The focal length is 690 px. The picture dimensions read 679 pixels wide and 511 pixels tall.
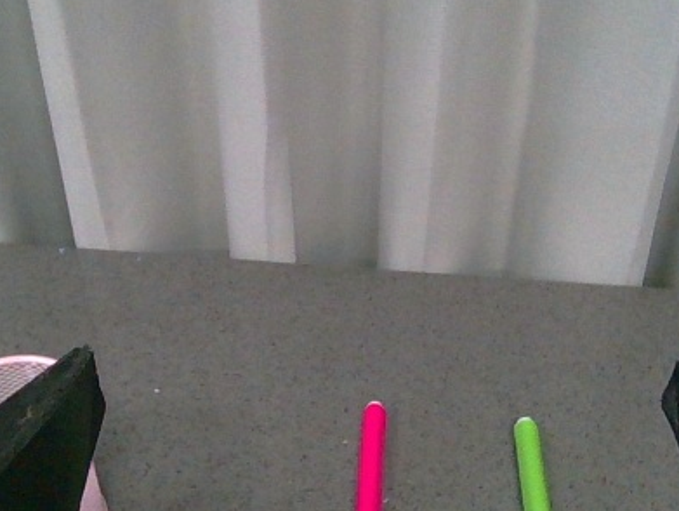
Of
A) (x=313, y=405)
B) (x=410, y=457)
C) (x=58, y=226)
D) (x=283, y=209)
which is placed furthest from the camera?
(x=58, y=226)

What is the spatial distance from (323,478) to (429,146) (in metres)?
0.280

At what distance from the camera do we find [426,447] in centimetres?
46.4

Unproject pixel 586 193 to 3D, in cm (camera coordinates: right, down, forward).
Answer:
(20.8, -5.3, 58.9)

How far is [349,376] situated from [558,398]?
0.150 m

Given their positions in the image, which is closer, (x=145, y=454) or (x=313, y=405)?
(x=145, y=454)

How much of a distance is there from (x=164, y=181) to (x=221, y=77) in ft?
0.448

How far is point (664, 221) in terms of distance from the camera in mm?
621

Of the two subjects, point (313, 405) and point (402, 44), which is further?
point (402, 44)

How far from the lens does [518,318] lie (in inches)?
22.87

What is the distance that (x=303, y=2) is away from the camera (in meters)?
0.541

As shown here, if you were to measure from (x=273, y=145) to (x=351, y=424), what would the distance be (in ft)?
0.809

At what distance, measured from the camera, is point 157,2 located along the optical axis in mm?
563

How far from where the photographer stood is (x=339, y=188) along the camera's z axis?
64.8 cm

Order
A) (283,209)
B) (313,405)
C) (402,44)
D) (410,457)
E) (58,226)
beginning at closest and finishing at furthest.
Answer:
(410,457) < (313,405) < (402,44) < (283,209) < (58,226)

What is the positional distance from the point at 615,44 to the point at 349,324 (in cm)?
29.9

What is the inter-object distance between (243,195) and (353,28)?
6.97 inches

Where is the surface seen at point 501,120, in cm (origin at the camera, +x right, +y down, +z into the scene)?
(13.8, -11.5, 59.0)

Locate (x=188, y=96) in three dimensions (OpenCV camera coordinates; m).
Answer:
(-0.138, -0.145, 0.619)

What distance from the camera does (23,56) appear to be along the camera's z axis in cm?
60.6

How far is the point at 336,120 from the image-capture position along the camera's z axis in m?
0.609

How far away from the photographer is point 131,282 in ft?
2.026

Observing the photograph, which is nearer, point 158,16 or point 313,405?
point 313,405
